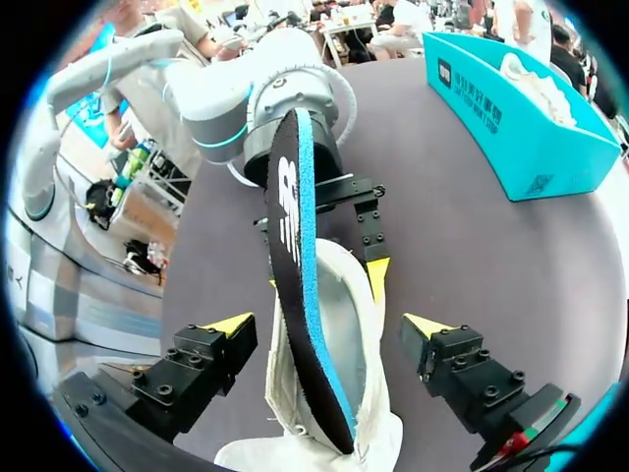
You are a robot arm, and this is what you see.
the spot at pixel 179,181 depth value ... 157.4 cm.
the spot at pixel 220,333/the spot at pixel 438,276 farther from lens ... The spot at pixel 438,276.
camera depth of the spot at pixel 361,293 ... 13.5 cm.
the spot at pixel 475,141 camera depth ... 24.7 cm.
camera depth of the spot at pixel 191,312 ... 29.0 cm.
